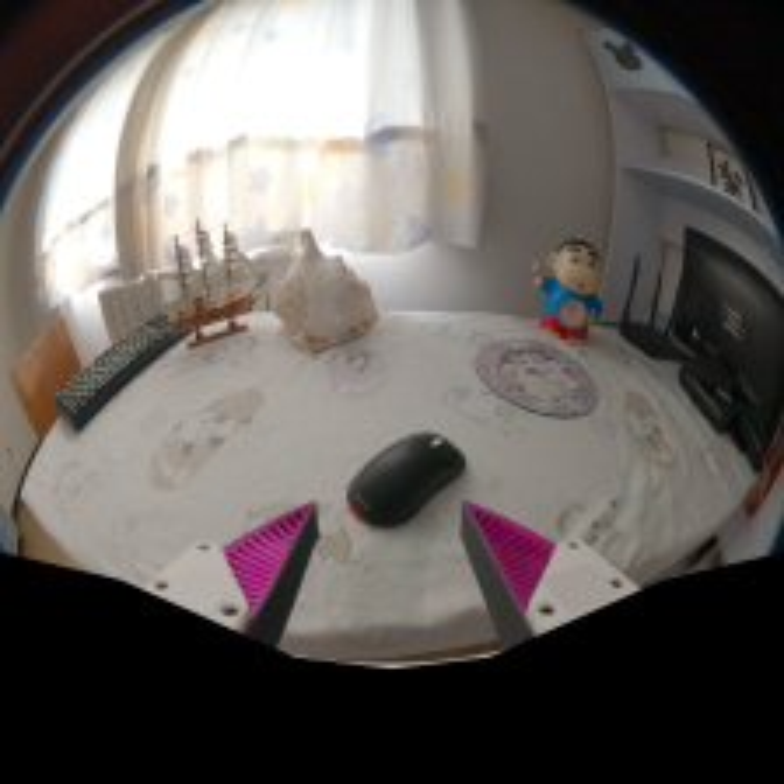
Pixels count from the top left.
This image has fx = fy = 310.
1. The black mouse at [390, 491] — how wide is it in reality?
6.1 centimetres
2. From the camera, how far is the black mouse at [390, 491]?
25.7 centimetres
